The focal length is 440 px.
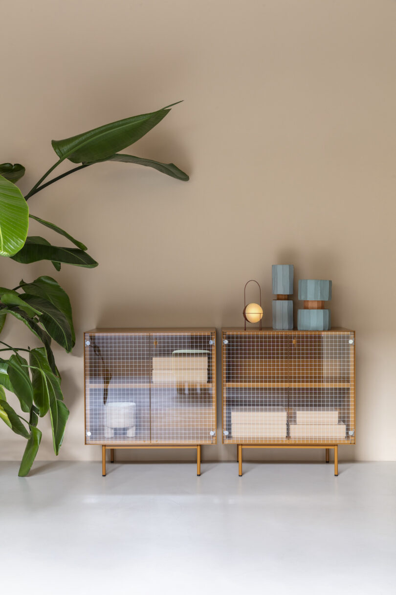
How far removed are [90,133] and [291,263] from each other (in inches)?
60.9

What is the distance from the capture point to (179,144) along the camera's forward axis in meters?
3.03

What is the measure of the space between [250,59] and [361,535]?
114 inches

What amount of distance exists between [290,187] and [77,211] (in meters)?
1.47

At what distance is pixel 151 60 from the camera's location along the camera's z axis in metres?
3.02

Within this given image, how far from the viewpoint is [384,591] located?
5.38 ft

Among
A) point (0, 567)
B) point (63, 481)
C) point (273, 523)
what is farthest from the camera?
point (63, 481)

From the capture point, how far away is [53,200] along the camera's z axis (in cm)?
307

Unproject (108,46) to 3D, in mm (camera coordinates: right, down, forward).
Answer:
(-610, -1714, 3025)

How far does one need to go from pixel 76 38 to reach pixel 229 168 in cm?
136

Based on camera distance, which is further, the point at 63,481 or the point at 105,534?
the point at 63,481

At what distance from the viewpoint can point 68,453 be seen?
10.0 feet

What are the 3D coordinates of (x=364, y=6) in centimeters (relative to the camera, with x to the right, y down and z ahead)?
(112, -195, 297)

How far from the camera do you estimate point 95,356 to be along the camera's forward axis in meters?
2.70

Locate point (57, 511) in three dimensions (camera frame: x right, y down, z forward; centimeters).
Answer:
(-72, 110, 228)

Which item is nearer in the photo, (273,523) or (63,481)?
(273,523)

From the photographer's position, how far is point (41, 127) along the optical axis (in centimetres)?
305

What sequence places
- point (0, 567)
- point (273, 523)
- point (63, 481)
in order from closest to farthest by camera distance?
point (0, 567)
point (273, 523)
point (63, 481)

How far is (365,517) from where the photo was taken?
220 centimetres

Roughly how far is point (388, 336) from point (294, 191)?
1182mm

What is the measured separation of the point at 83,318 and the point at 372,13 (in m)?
2.84

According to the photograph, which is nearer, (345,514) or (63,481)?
(345,514)

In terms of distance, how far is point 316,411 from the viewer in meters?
2.70
